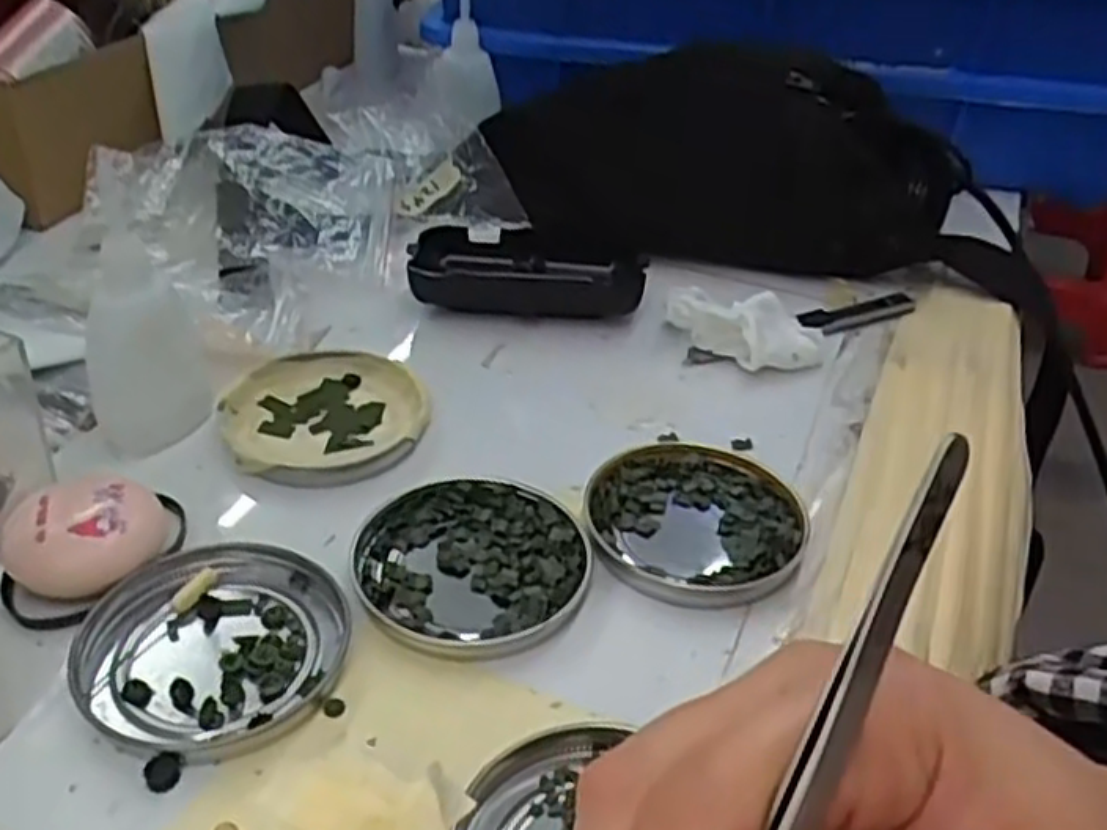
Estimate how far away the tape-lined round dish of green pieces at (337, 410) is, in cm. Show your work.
Edge pixels: (220, 427), (430, 403)
True size ≈ 8.5 cm
Apparent size = √((430 − 220)² + (427 − 403)²) = 211 px
Focal length ≈ 1020 px
Depth = focal length × true size / apparent size = 1020 × 8.5 / 211 = 41.1 cm
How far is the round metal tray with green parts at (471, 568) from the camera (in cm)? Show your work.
Edge pixels: (351, 568), (591, 568)
True size ≈ 8.2 cm
Apparent size = 591 − 351 = 240 px
Depth = focal length × true size / apparent size = 1020 × 8.2 / 240 = 34.9 cm
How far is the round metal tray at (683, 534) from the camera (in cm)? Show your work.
Edge pixels: (586, 524), (810, 524)
True size ≈ 8.2 cm
Apparent size = 810 − 586 = 224 px
Depth = focal length × true size / apparent size = 1020 × 8.2 / 224 = 37.3 cm
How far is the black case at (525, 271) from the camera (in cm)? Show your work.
Edge pixels: (407, 268), (645, 277)
True size ≈ 11.7 cm
Apparent size = √((645 − 407)² + (277 − 268)²) = 238 px
Depth = focal length × true size / apparent size = 1020 × 11.7 / 238 = 50.1 cm
